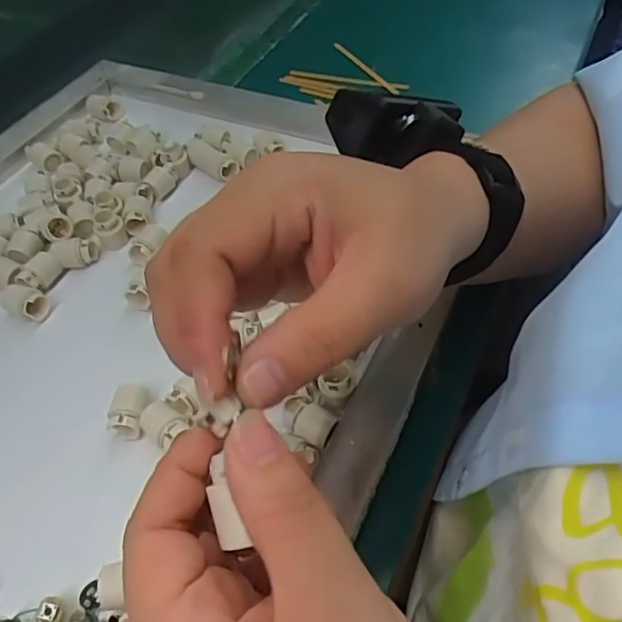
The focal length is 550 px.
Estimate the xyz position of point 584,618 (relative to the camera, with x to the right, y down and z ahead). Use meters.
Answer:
(0.071, 0.080, 0.144)

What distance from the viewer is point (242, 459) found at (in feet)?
0.484

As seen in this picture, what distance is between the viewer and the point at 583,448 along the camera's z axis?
0.174 metres

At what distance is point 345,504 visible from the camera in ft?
0.890

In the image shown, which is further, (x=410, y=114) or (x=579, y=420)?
(x=410, y=114)

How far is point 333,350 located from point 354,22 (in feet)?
2.478

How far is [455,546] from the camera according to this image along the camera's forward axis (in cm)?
27.6

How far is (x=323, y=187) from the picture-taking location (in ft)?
0.548

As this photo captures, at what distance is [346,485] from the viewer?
27.6cm

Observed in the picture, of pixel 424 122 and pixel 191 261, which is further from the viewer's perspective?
pixel 424 122

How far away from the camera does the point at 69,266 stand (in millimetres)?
400

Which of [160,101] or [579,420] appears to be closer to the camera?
[579,420]

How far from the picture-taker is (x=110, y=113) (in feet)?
1.688

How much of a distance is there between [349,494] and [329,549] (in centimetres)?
13.9

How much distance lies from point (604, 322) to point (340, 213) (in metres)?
0.100

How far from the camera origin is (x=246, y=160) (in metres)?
0.450

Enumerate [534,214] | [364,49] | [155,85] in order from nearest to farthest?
[534,214]
[155,85]
[364,49]

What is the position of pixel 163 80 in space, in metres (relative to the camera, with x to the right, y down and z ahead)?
(-0.138, -0.215, 0.519)

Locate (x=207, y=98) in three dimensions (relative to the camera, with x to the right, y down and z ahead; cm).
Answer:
(-9.4, -19.1, 49.9)

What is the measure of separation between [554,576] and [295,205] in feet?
0.430

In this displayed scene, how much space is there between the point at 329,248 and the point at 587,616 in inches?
4.81

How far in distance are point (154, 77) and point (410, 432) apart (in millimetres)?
416

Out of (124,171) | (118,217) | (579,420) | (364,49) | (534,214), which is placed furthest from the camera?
(364,49)
